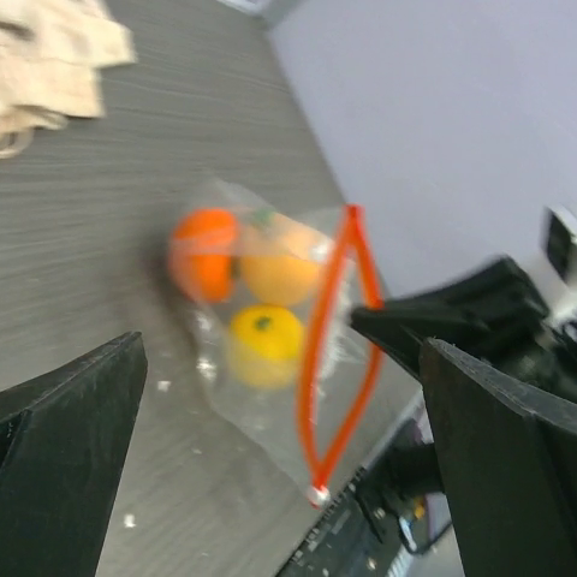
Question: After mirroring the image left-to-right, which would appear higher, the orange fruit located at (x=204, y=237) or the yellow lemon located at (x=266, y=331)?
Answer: the orange fruit

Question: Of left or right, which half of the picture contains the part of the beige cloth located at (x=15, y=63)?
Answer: left

